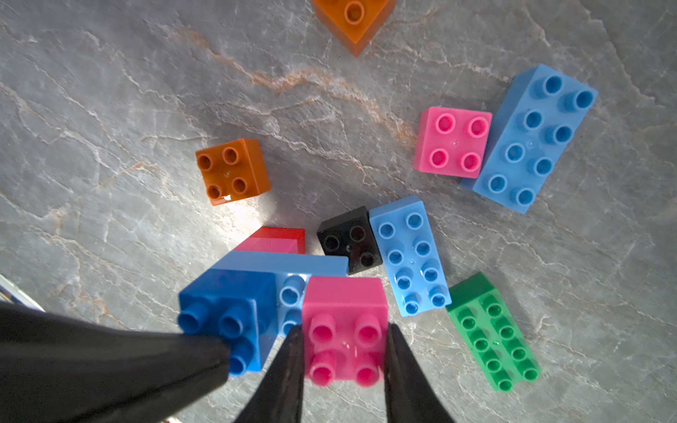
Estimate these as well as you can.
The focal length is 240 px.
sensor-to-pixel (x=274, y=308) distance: 11 centimetres.
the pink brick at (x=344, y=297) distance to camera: 9 centimetres.
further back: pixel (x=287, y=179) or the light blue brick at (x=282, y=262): Pixel (x=287, y=179).
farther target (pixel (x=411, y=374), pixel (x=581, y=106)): Pixel (x=581, y=106).
